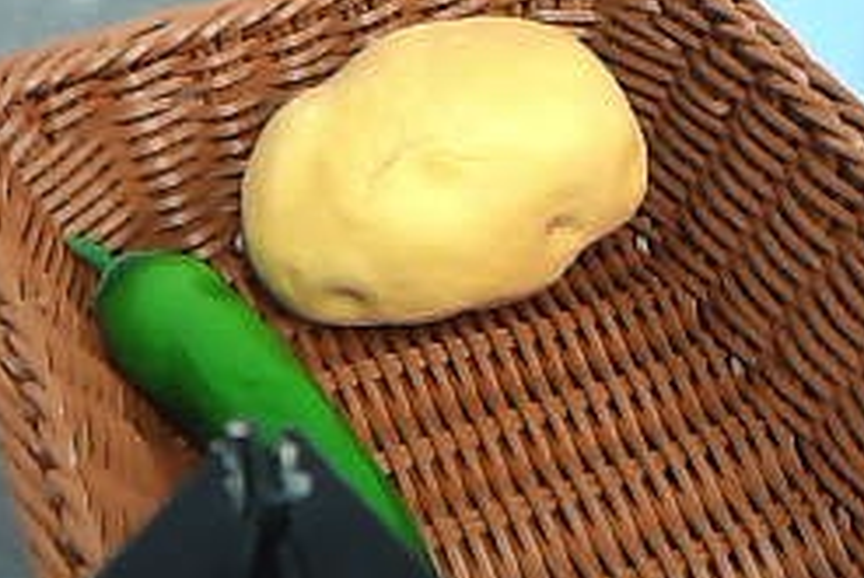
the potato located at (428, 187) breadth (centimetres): 9
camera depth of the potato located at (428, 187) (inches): 13
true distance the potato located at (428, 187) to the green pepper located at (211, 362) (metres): 0.06
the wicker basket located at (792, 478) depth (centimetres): 34
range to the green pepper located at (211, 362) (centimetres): 33
